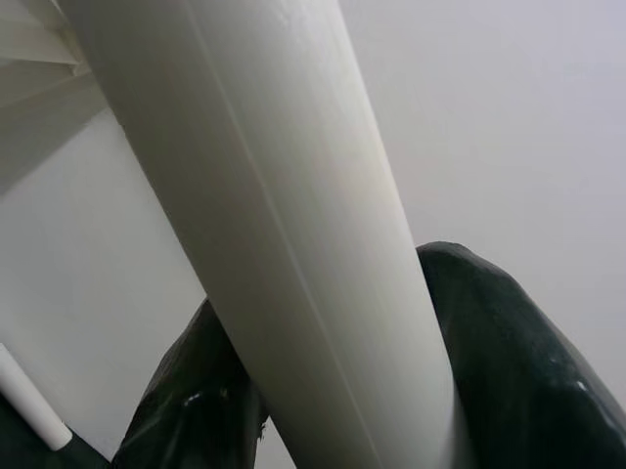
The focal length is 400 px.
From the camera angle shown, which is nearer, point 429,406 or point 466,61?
point 429,406

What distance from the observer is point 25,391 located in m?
0.504

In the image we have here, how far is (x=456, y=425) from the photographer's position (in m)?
0.063

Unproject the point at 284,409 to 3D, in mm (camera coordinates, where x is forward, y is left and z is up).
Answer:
(63, 5, -29)

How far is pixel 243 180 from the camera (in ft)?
0.198

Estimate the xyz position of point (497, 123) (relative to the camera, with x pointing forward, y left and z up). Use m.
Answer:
(0.411, -0.193, 0.112)

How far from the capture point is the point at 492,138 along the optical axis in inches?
16.25

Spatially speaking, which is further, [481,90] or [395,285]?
[481,90]

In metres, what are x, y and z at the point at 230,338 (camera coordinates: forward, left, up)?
(0.063, 0.013, -0.017)

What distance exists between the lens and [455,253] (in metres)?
0.075

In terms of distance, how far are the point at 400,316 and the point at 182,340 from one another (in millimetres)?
37

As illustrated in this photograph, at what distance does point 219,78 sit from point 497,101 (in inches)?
16.65

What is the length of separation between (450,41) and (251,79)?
41.5 cm

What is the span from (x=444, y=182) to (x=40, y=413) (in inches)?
22.36

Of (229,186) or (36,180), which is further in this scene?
(36,180)

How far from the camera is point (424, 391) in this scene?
0.197ft

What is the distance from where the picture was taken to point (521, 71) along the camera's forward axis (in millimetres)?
406

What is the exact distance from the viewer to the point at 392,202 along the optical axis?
0.062 m

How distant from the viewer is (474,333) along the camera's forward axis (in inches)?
2.49

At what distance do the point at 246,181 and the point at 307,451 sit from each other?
4.4 centimetres
